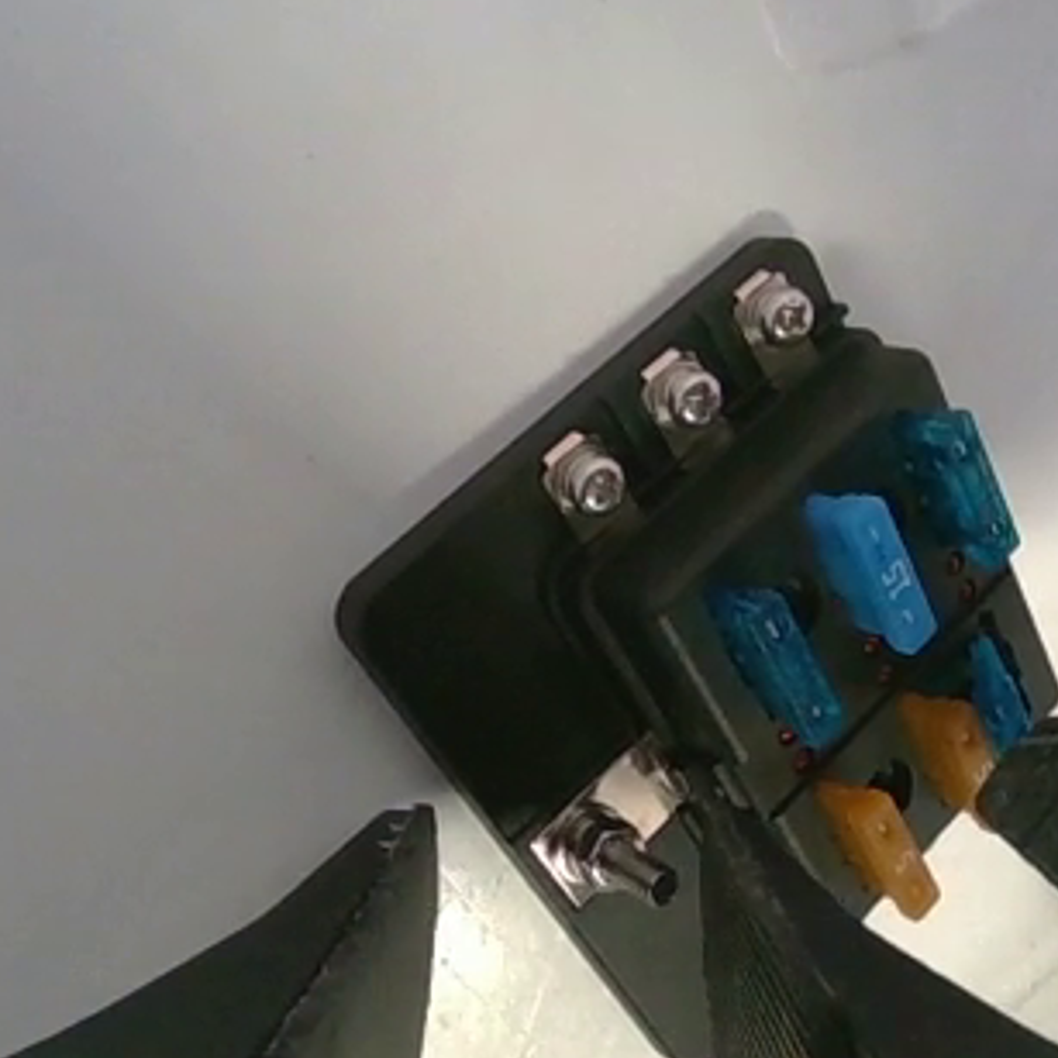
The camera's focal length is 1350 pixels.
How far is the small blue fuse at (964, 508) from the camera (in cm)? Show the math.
True size ≈ 1.9 cm
Opposite edges: (928, 415), (987, 566)
Apparent size = sqrt((987 - 928)^2 + (566 - 415)^2) = 162 px
Distance from the camera = focal length * true size / apparent size = 1350 * 1.9 / 162 = 15.8 cm
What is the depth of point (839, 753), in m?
0.156
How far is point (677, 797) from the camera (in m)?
0.166
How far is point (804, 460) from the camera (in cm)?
14.4
